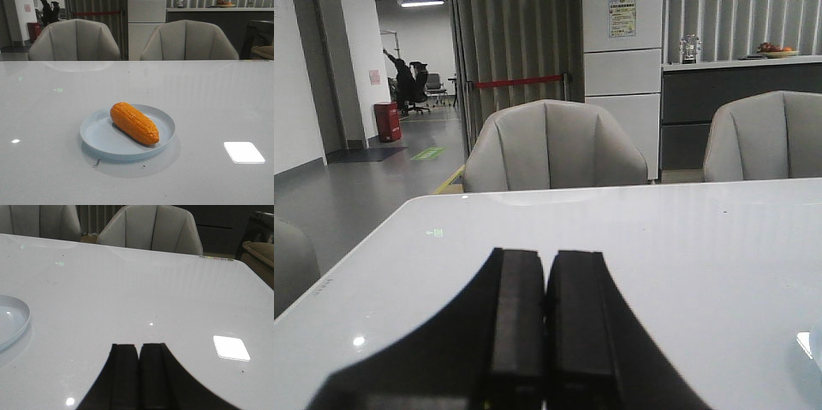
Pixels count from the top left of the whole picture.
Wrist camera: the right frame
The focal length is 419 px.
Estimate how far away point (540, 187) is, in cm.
119.9
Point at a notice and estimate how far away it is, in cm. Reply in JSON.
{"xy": [623, 17], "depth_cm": 309.9}
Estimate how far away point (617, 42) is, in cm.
315.7
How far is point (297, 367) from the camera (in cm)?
40.8
